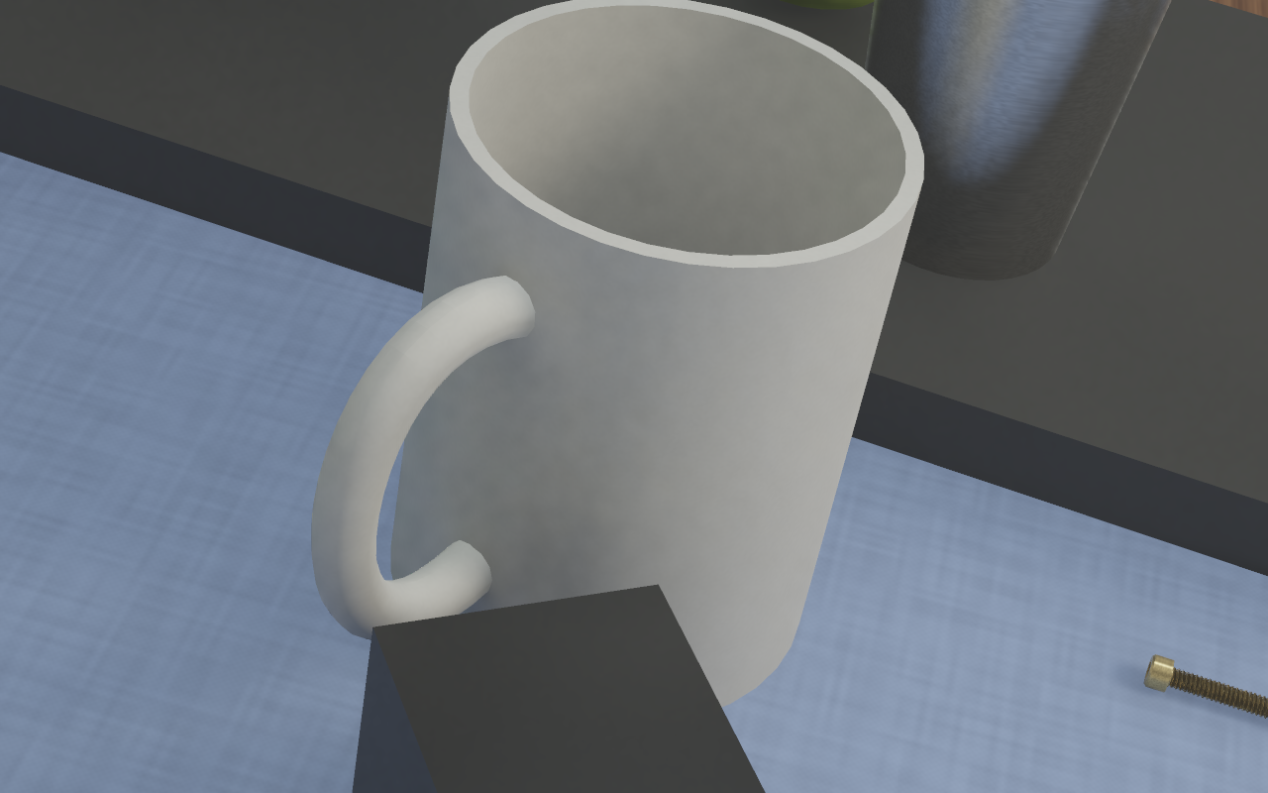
<question>How much distance lies between the mug near column 625, row 343 and the bolt near column 1202, row 687, point to point, in centimetres? Leave out the unit.</question>
<answer>14.3</answer>
<question>Find the depth of point column 1093, row 483. Measure in centimetres. Leave out the unit.</question>
<answer>47.6</answer>
<question>I want to know how far point column 782, row 215 is from point column 440, row 735. Measure in centimetres. Leave out the unit.</question>
<answer>12.8</answer>
<question>Point column 462, row 310 and point column 801, row 496: distance, in centimetres? Leave out the unit.</question>
<answer>7.3</answer>
<question>Work out whether the bolt near column 1202, row 687 or the mug near column 625, row 343 is the more distant one.</question>
<answer>bolt</answer>
<question>How far from the camera would you say point column 801, row 496 is, in centimetres? Leave out the unit.</question>
<answer>40.0</answer>
